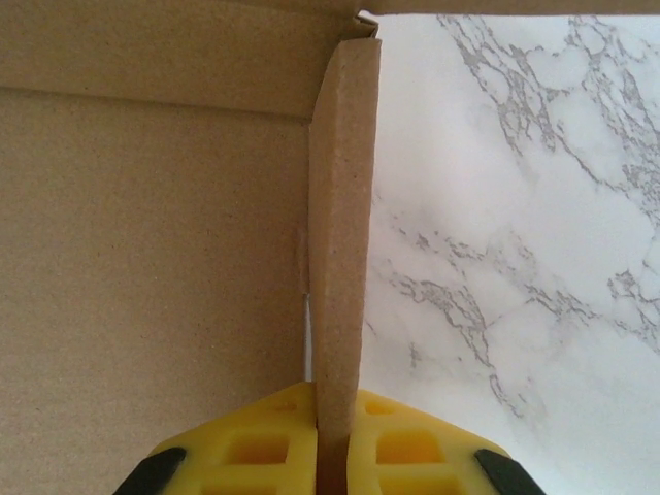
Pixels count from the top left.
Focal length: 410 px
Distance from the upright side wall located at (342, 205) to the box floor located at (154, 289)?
about 7.0 cm

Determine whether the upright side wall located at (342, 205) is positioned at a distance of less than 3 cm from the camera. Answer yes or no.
no

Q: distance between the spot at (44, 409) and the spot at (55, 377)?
about 0.9 cm

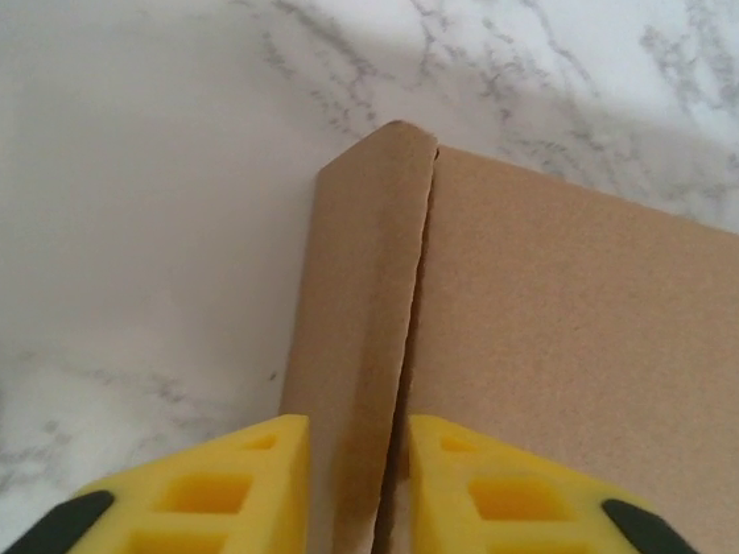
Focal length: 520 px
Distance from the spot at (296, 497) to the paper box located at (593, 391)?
about 7.7 cm

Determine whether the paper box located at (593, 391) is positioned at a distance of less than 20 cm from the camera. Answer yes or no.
yes

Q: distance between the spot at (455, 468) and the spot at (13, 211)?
about 9.3 cm

